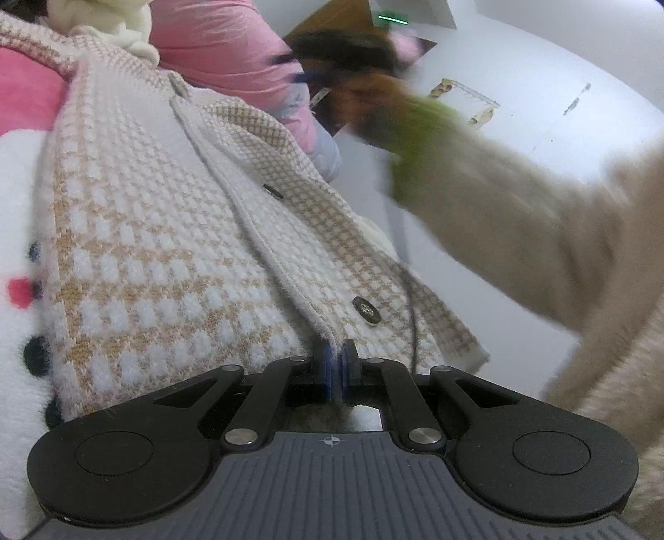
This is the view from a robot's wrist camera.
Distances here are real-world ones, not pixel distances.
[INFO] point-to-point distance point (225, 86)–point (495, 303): 1.44 m
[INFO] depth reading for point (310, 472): 0.06 m
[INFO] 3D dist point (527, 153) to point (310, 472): 1.91 m
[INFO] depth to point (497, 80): 1.60 m
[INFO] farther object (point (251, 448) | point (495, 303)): Point (495, 303)
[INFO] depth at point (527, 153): 1.43 m
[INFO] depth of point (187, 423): 0.06 m
